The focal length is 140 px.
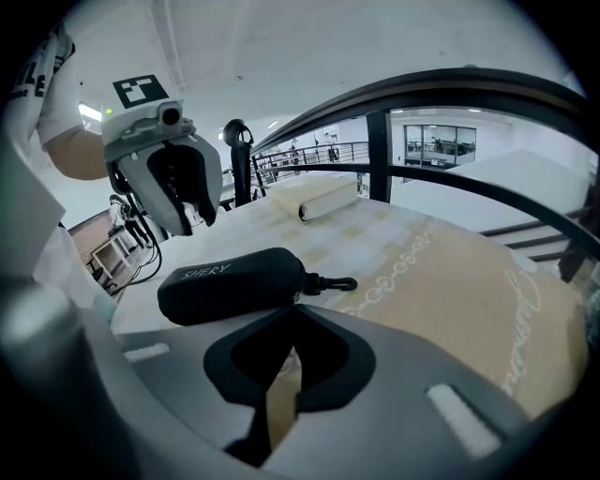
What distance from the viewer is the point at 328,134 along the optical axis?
4542 mm

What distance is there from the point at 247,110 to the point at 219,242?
4913mm

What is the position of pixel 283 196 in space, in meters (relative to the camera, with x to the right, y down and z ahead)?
(-0.031, -0.088, 0.309)

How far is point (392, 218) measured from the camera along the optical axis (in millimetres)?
213

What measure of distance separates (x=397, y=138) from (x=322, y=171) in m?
6.173

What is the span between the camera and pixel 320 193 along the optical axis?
0.262 m

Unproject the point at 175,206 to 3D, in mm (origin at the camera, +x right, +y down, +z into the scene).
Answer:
(-88, -21, 83)

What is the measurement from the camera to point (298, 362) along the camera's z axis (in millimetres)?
85

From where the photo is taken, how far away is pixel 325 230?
9.03 inches

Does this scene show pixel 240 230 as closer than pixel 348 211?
No

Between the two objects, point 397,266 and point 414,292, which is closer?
point 414,292

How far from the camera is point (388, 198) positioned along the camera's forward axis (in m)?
0.386

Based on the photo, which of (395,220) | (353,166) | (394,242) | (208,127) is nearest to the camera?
(394,242)

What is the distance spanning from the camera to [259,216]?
1.158 feet

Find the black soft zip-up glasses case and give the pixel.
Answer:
(231, 285)

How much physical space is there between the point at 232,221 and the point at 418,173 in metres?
0.497

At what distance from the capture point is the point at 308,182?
1.163ft

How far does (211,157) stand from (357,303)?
0.649 feet
